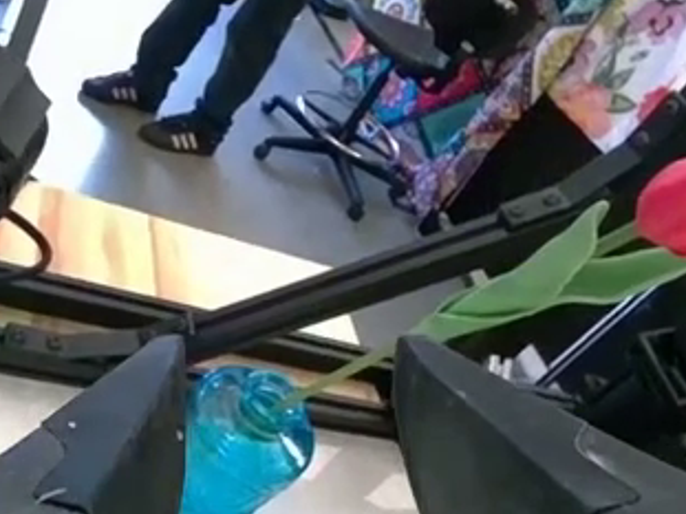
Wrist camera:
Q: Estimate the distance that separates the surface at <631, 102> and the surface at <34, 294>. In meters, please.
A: approx. 2.253 m
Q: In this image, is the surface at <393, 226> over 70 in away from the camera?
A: yes
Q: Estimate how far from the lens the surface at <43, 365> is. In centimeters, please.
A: approx. 39.0 cm
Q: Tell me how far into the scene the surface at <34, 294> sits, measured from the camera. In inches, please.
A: approx. 16.5 in
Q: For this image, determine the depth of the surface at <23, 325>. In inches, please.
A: approx. 15.4 in
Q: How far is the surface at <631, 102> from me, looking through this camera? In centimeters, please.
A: approx. 234.4 cm
